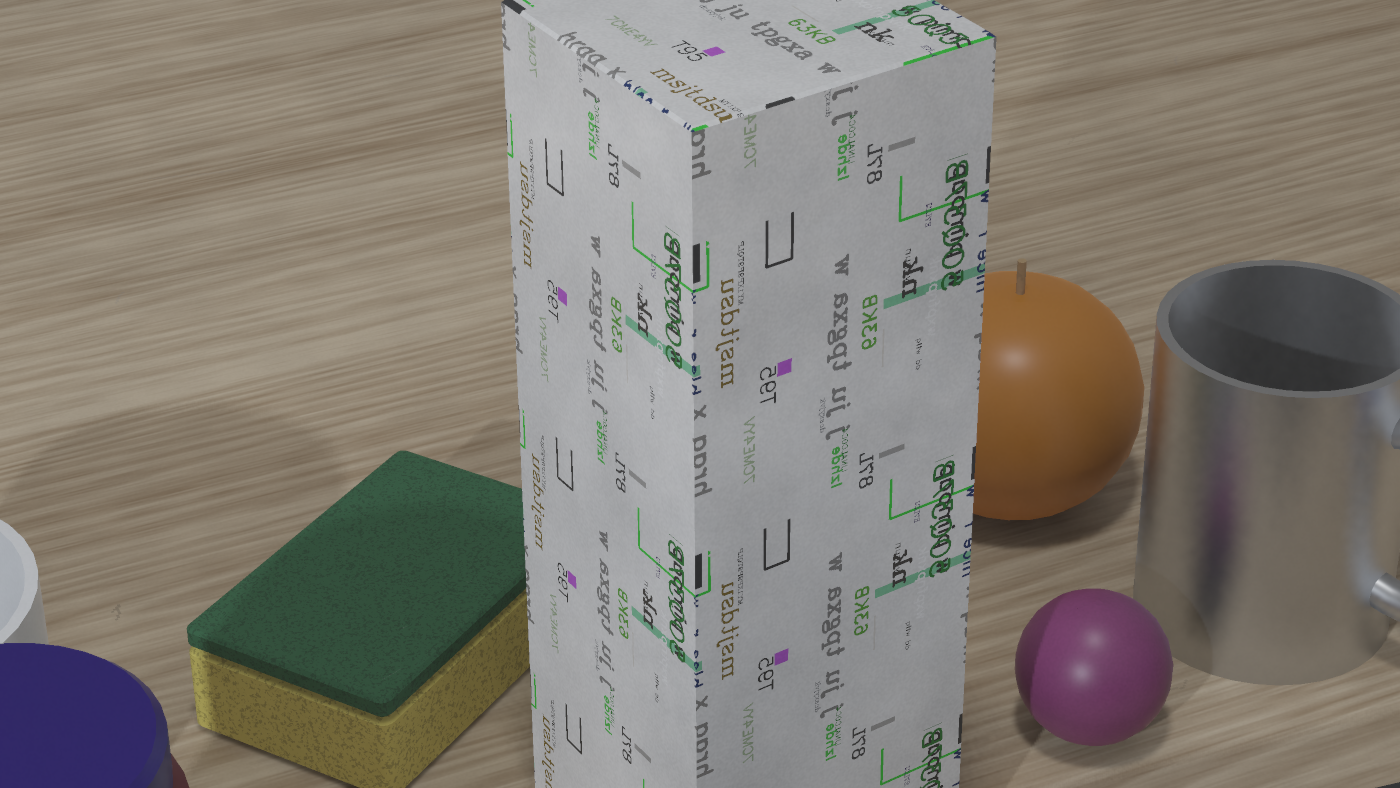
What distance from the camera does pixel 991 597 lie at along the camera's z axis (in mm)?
846

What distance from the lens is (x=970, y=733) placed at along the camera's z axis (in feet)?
2.61

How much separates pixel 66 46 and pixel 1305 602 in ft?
1.80

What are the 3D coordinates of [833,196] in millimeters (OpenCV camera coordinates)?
(27, -40, 629)

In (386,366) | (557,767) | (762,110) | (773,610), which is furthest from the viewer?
(386,366)

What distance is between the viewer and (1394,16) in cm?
115.6

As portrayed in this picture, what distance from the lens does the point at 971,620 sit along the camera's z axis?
0.84 meters

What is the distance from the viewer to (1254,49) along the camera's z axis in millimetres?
1133

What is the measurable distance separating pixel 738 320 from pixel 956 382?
0.07 meters

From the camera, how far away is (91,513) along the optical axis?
2.897 feet

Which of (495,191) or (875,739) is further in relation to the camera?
(495,191)

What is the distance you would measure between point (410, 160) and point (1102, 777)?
0.39m

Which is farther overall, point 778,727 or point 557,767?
point 557,767

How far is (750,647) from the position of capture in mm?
676

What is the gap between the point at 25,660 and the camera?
619 millimetres

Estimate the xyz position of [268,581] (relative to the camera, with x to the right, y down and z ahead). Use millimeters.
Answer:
(-111, 48, 799)

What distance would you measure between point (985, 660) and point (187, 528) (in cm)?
22.9
